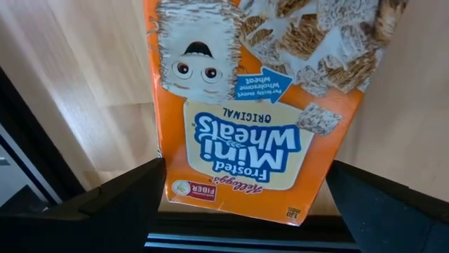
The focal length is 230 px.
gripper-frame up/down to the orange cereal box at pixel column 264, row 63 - Up by 0.050m
